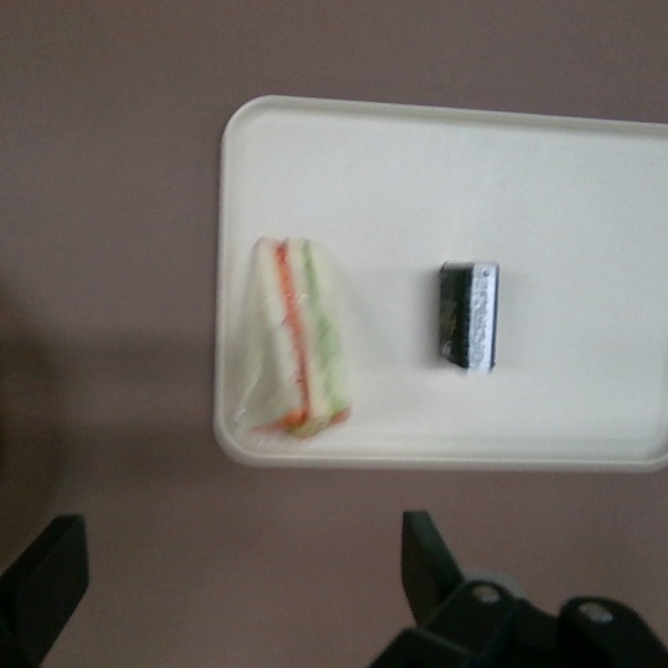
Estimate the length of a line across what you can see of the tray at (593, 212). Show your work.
Real size ≈ 27.5 cm
Opposite edges: (452, 466), (477, 112)
Size in the image = √((477 − 452)² + (466 − 112)²) = 355 px
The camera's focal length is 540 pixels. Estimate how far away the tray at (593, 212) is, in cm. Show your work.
Distance = focal length × real size ÷ size in the image = 540 × 27.5 ÷ 355 = 41.8 cm
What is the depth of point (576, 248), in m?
0.420
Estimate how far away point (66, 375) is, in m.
0.407
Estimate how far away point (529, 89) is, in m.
0.403
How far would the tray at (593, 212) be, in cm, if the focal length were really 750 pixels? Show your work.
Distance = focal length × real size ÷ size in the image = 750 × 27.5 ÷ 355 = 58.1 cm
